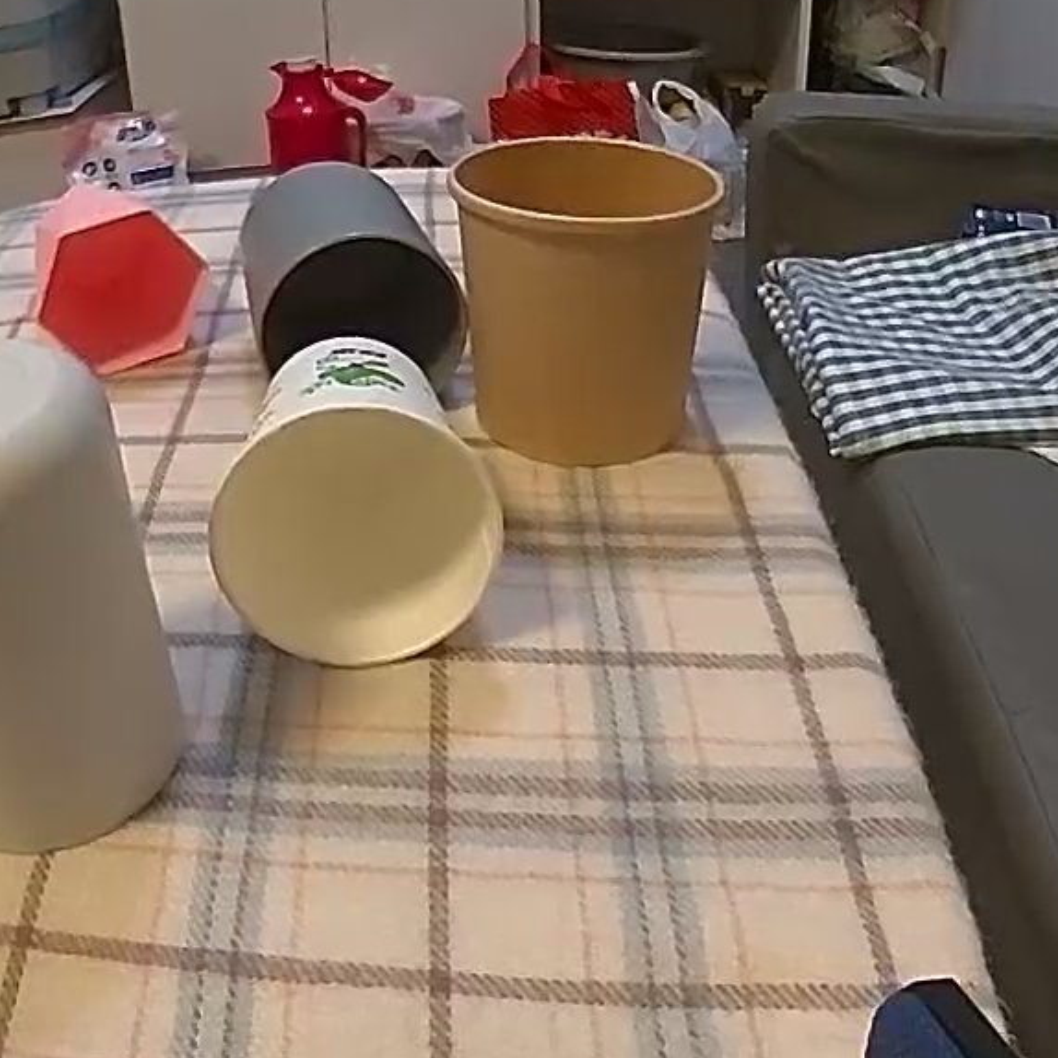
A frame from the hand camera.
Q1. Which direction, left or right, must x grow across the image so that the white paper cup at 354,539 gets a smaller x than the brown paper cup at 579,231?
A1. right

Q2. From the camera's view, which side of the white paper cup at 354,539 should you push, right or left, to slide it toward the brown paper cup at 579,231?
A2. left

